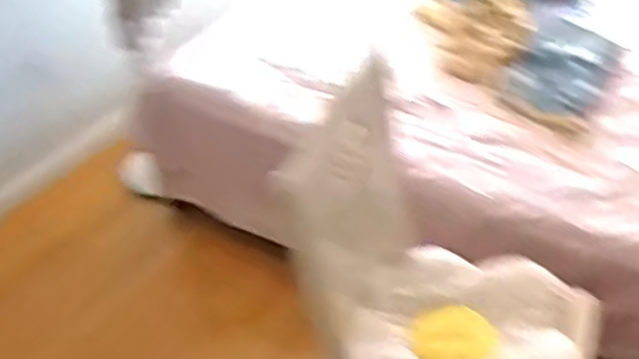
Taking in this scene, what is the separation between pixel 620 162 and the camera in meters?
1.656

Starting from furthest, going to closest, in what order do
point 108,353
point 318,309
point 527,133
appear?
1. point 108,353
2. point 527,133
3. point 318,309

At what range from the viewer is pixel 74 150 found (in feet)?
7.602

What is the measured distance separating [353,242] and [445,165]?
0.380 metres

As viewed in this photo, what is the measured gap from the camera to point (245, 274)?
2.104m

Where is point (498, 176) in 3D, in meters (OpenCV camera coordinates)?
(0.391, -0.005, 1.625)

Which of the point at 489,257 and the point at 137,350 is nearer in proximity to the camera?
the point at 489,257

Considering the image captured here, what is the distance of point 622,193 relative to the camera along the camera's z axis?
59.66 inches

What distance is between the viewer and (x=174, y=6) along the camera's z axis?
2105 millimetres

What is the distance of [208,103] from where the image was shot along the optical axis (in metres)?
1.988

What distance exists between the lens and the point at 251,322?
196.8 centimetres

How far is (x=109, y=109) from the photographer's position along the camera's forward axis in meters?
2.329

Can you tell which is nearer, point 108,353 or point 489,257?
point 489,257

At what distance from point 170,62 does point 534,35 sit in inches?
40.52

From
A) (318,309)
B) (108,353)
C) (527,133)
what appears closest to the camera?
(318,309)

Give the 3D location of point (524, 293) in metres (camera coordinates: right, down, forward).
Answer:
(0.406, 0.226, 1.451)

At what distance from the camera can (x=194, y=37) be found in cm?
224.3

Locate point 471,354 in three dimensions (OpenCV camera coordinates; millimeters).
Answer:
(279, 323, 1342)

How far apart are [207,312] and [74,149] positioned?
0.694m

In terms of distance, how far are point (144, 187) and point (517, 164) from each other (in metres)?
1.140

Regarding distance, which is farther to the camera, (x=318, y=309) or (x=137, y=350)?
(x=137, y=350)

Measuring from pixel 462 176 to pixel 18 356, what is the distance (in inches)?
46.82

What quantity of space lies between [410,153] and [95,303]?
94.6 centimetres
